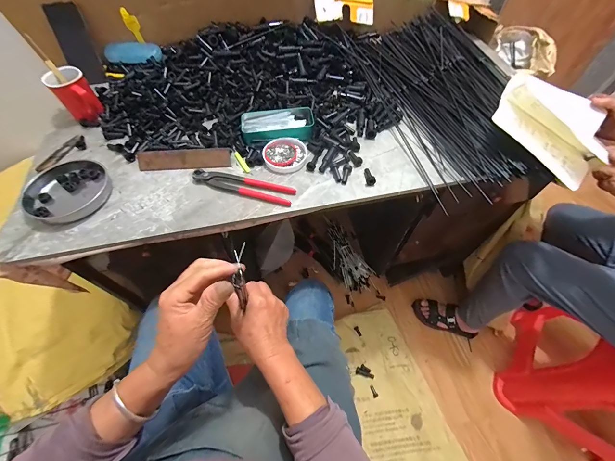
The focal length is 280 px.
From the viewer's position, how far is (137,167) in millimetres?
584

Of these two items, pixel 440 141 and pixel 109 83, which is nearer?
pixel 440 141

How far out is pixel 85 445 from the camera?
277mm

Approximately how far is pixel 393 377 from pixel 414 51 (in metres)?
1.090

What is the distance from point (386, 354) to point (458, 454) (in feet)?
1.187

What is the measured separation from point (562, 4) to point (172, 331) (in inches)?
95.11

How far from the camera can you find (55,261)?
0.492 meters

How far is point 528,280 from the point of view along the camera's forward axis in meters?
0.770

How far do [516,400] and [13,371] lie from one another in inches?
65.04

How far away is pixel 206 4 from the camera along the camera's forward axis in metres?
0.791

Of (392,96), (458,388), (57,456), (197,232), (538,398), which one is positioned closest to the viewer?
(57,456)

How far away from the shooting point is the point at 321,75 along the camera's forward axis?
708 mm

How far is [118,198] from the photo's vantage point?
539 millimetres

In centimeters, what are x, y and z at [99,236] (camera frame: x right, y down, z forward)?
(-36.8, 1.0, 49.1)

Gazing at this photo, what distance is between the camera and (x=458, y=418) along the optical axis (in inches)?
41.23

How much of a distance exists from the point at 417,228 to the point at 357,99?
0.510m

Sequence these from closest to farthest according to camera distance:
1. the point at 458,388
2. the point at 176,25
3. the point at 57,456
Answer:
the point at 57,456
the point at 176,25
the point at 458,388

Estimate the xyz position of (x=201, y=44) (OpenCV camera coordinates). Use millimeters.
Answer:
(-279, -490, 730)

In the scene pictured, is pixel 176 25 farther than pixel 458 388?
No

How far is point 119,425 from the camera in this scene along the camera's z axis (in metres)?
0.293

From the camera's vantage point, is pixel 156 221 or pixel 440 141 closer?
pixel 156 221

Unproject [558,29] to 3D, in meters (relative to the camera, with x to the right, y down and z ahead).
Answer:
(1.430, -1.145, 1.580)

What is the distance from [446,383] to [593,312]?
1.899 feet
